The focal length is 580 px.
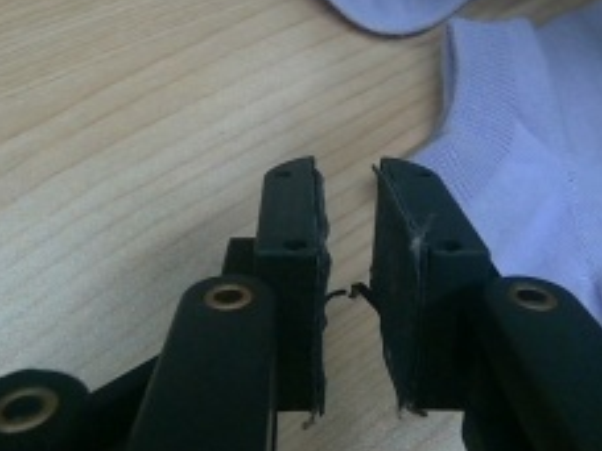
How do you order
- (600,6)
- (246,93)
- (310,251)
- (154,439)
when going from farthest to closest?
(600,6), (246,93), (310,251), (154,439)

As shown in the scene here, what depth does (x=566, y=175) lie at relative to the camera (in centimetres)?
15.0

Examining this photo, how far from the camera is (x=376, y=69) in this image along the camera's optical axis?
16.1 centimetres

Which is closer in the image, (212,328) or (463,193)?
(212,328)

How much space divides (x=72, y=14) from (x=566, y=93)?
14.1 cm

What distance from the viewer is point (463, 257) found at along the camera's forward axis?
0.247 feet

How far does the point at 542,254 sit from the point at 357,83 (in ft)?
0.22

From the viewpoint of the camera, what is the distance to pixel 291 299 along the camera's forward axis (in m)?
0.08

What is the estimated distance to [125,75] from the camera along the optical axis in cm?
14.7

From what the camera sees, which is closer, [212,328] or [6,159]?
[212,328]

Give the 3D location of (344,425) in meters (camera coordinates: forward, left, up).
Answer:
(0.119, -0.009, -0.041)

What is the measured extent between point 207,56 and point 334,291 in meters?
0.07

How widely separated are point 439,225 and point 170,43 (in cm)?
10.4

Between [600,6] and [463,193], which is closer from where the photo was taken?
[463,193]

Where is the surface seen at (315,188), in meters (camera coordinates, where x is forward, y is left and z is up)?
(0.093, -0.002, 0.006)

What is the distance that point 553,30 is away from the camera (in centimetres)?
17.3

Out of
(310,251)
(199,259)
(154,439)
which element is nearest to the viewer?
(154,439)

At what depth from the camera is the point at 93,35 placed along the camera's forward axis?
15.1 cm

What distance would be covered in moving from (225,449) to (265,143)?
4.00 inches

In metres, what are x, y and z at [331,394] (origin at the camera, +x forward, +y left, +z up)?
(0.121, -0.006, -0.035)

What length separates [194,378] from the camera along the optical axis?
0.06 m

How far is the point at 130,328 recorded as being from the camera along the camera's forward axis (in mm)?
121

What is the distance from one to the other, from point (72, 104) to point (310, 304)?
95mm
